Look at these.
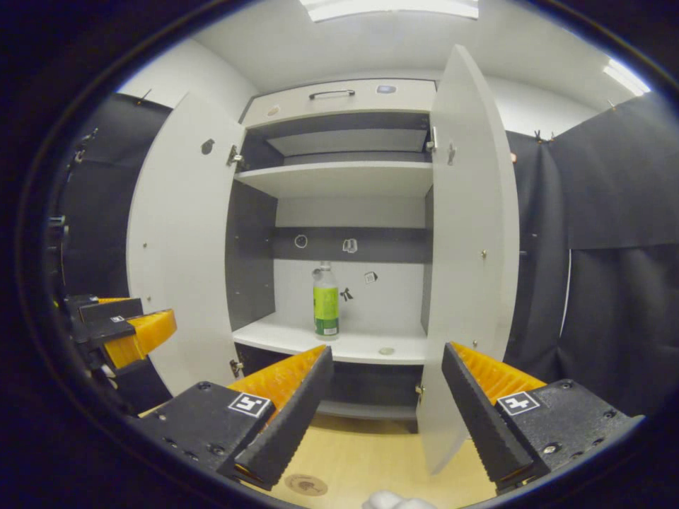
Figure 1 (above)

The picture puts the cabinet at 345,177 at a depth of 52 centimeters.
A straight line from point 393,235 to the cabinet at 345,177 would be 25 centimeters long.
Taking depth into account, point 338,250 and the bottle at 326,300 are 22 centimeters apart.
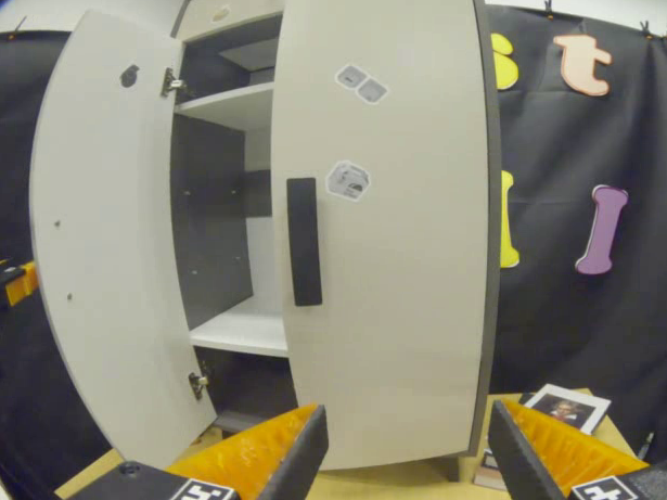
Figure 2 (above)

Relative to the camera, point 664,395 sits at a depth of 67 centimeters.
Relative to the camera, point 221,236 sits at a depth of 69 centimeters.
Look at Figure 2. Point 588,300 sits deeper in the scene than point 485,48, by 45 centimeters.
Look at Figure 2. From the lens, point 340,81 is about 36 centimeters away.
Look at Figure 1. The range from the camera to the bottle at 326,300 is 53 centimeters.
